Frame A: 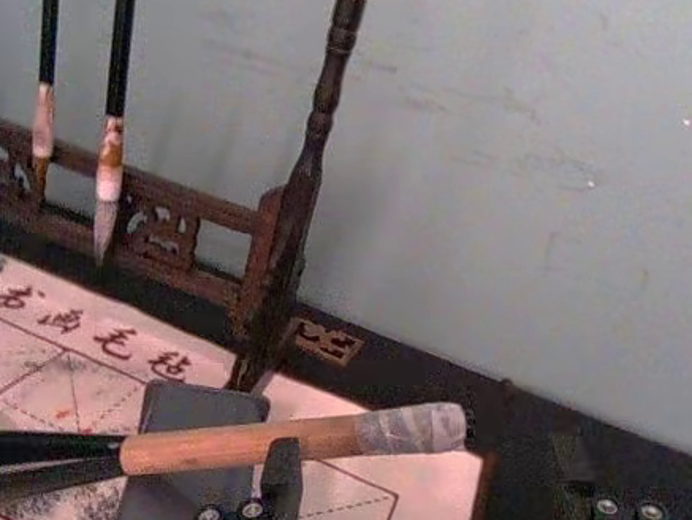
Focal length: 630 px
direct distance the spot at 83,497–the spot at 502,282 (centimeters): 27
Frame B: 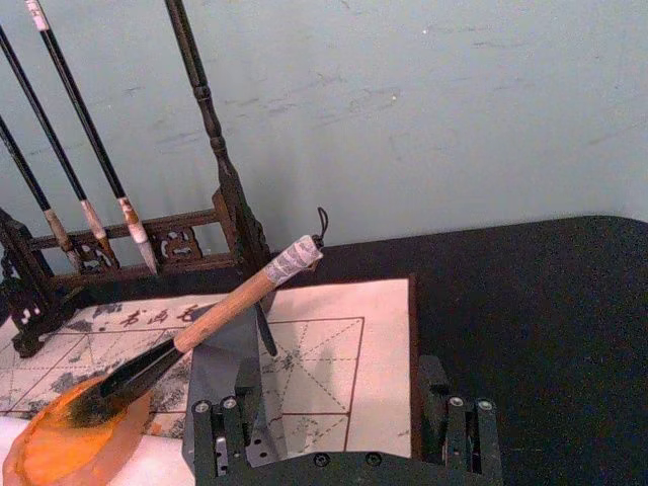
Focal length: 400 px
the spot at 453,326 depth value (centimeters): 31
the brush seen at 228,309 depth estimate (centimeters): 23
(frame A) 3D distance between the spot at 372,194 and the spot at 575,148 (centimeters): 13
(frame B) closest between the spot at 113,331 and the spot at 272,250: spot at 113,331
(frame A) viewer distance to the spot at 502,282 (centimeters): 41
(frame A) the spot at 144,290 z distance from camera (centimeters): 42
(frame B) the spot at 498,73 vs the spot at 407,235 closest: spot at 498,73
